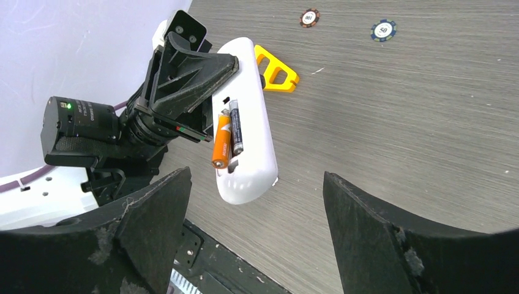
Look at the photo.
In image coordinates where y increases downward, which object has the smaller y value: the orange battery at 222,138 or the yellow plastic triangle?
the yellow plastic triangle

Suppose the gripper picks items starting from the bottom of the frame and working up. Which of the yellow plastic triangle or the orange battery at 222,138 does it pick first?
the orange battery

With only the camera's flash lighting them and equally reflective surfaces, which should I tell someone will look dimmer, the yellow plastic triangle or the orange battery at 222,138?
the yellow plastic triangle

